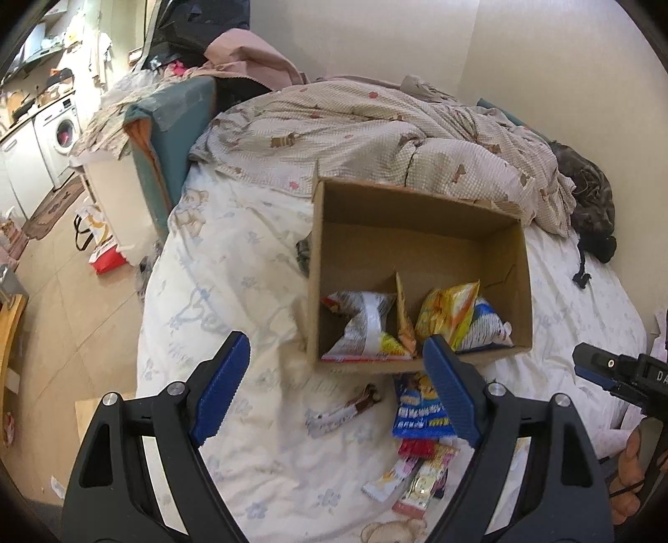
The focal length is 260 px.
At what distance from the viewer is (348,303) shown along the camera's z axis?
0.277m

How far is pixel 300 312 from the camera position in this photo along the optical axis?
12.87 inches

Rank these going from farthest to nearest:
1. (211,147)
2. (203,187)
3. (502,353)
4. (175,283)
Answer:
(211,147)
(203,187)
(175,283)
(502,353)

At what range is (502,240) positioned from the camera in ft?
1.063

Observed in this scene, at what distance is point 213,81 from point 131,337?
2.934 feet

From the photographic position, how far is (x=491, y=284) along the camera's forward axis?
0.347m

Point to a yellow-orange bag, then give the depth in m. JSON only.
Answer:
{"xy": [447, 313], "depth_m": 0.268}

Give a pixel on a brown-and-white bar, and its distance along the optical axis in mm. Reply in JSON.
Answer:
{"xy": [340, 412], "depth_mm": 240}

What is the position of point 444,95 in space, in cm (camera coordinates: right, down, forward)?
(57.3, -91.1, 104.6)

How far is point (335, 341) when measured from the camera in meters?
0.299

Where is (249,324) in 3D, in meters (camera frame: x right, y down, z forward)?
(-0.108, 0.071, 0.307)

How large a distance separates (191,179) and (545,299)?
31.40 inches

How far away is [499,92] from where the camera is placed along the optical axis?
105.0cm

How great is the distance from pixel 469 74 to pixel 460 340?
185.7 centimetres

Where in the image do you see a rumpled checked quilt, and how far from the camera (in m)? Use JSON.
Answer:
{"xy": [376, 138], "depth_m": 0.516}

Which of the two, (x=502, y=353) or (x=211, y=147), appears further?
(x=211, y=147)

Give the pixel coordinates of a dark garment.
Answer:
[593, 209]

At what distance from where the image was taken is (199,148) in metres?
0.529

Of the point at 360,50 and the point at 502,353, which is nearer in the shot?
the point at 502,353

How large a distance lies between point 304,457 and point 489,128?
2.769ft

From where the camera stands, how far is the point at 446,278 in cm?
35.3

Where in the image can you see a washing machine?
(59, 138)

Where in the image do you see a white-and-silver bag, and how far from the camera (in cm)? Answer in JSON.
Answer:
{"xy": [363, 330], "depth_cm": 25.3}
